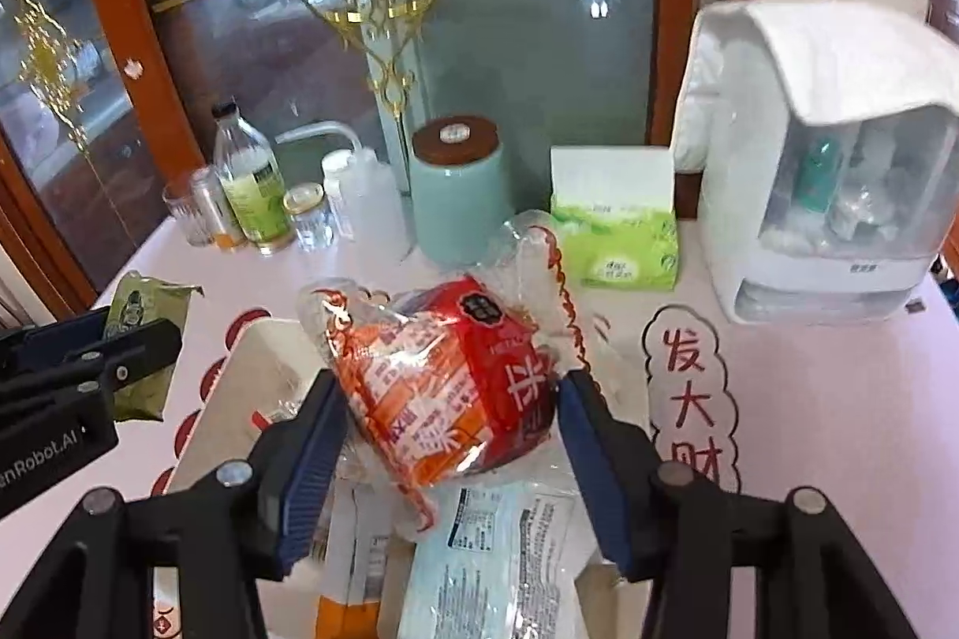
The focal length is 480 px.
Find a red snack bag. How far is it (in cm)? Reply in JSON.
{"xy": [449, 385], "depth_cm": 10.2}
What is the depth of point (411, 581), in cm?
24.5
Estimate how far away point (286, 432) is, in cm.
8.6
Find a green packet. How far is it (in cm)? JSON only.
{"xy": [606, 249], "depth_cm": 44.2}
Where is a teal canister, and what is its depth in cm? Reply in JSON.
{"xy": [461, 196], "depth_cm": 46.5}
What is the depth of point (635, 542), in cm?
6.0
